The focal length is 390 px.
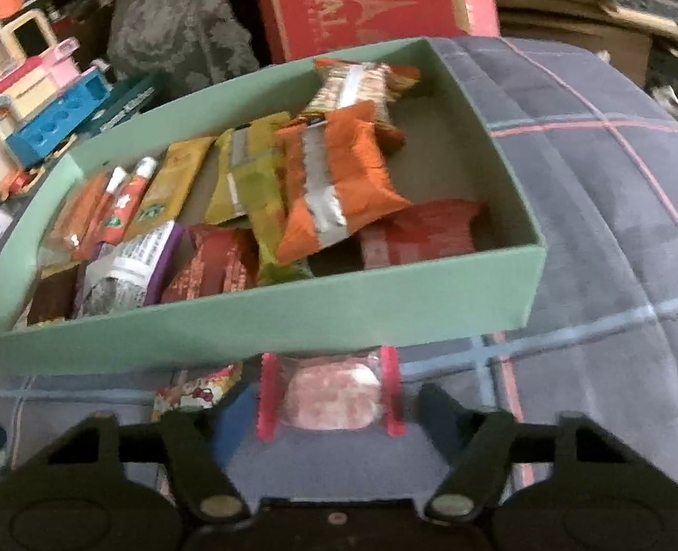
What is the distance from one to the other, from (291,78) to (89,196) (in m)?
0.214

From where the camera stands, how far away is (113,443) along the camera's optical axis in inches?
2.65

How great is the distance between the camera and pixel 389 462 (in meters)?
0.149

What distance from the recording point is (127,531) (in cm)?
4.3

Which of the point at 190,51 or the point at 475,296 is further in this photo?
the point at 190,51

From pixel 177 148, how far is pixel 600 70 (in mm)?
463

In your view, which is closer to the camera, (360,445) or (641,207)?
(360,445)

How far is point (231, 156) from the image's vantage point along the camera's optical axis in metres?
0.276

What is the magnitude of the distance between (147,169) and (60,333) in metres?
0.208

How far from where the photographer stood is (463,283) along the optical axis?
0.468 ft

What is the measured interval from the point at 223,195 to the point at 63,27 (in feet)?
3.956

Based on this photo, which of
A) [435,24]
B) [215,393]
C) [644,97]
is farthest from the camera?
[435,24]

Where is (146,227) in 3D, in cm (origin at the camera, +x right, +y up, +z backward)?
(-14.3, 3.7, -26.7)

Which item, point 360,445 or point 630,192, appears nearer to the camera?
point 360,445

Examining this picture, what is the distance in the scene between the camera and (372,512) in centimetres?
5.3

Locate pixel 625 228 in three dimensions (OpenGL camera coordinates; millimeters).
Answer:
(169, 30, -187)

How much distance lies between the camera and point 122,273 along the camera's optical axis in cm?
20.7

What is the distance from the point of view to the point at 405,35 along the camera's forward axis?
0.475 m

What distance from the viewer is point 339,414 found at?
142 millimetres

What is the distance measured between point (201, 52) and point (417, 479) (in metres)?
0.998

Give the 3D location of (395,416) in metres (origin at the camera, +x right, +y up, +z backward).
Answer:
(0.023, -0.056, -0.150)

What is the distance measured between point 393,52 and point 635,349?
275 mm

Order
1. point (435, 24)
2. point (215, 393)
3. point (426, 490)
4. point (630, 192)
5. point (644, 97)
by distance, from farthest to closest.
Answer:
1. point (435, 24)
2. point (644, 97)
3. point (630, 192)
4. point (215, 393)
5. point (426, 490)
